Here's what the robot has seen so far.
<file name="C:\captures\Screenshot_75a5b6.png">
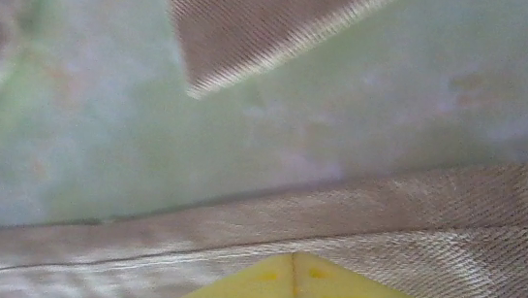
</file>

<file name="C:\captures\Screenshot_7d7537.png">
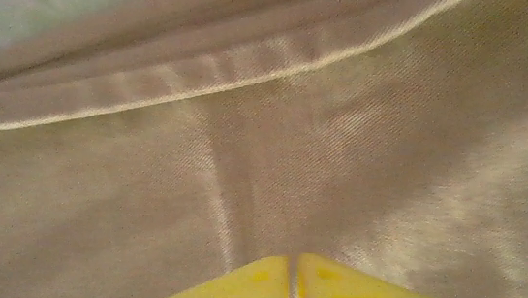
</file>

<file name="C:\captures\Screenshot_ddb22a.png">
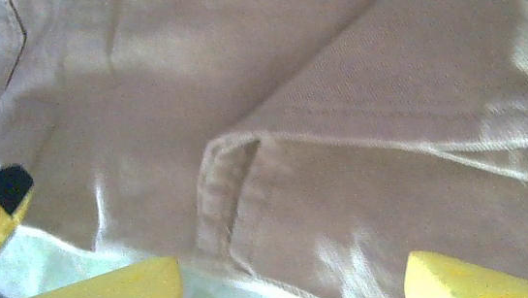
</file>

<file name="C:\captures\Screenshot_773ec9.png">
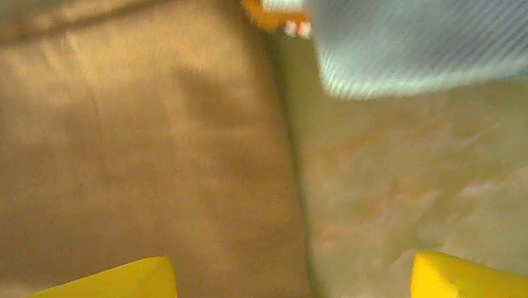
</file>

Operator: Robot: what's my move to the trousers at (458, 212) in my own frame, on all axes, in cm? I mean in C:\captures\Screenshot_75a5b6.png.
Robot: right: 4.4, up: 0.9, forward: 1.2
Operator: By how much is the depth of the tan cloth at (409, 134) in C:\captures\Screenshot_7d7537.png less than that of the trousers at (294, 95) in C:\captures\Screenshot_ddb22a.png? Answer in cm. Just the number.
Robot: 3.3
